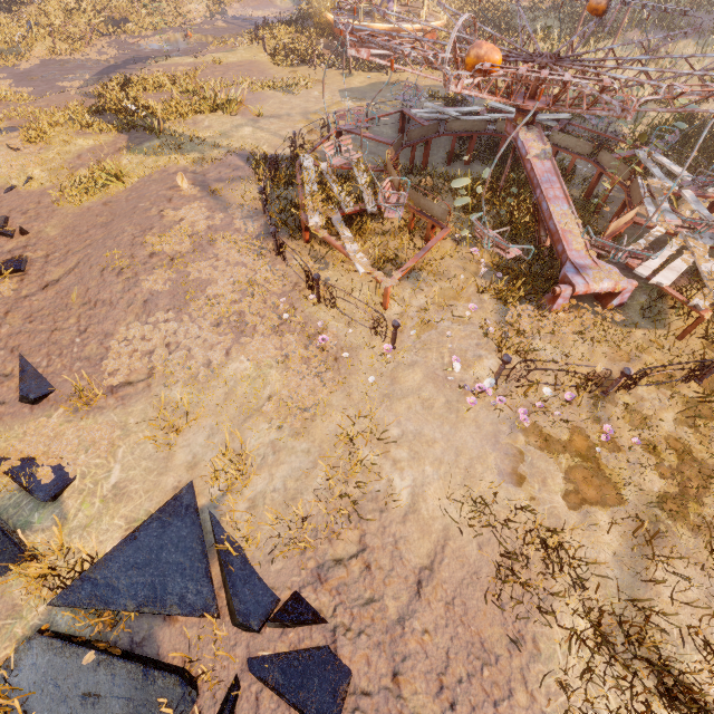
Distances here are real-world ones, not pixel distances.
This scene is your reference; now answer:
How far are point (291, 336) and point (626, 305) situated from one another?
7.49 m

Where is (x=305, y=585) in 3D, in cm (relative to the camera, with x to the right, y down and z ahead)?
(-70, 307, 481)

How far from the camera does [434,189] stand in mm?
11406

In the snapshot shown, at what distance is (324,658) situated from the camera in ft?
14.2

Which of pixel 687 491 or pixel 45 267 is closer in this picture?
pixel 687 491

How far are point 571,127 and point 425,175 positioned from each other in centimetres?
901

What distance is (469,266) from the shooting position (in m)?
8.82

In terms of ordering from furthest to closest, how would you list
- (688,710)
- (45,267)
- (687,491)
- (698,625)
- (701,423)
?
(45,267), (701,423), (687,491), (698,625), (688,710)

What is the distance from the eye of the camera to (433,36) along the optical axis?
22844mm

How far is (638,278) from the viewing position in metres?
8.57

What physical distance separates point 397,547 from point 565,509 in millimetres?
2555

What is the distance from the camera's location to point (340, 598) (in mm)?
4691

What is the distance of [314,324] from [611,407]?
5.74 metres

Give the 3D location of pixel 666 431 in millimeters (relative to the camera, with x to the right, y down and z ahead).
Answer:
(5271, 1263, 6078)

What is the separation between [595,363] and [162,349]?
27.9 ft

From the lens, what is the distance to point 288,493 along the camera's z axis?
5.37 m

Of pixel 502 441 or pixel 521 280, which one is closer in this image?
pixel 502 441

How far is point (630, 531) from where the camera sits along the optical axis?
5.07 m

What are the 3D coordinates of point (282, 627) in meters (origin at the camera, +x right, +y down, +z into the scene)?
(-0.93, 3.40, 4.49)

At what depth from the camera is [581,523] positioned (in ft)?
16.8

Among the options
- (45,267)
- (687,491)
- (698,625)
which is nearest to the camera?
(698,625)

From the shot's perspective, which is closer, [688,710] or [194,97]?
[688,710]

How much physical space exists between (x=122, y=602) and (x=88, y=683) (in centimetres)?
78
